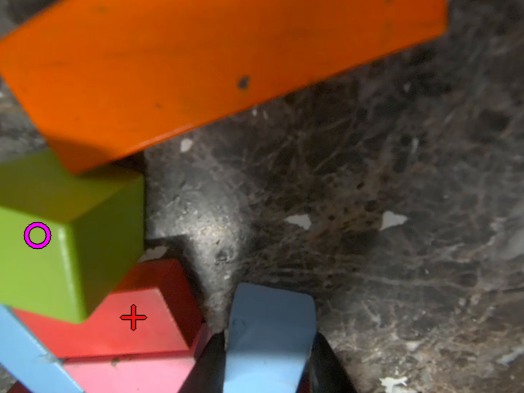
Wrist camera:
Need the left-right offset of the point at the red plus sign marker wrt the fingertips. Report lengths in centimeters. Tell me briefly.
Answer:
Roughly 4.5 cm to the left for the point at the red plus sign marker.
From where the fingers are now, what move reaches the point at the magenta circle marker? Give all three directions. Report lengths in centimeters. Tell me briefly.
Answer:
Looks like 4.9 cm to the left, 6.0 cm up and 2.0 cm back.
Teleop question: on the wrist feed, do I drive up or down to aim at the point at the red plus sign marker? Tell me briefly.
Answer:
The gripper should go up.
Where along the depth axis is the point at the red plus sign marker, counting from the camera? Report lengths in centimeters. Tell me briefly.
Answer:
Looks like 8.2 cm.
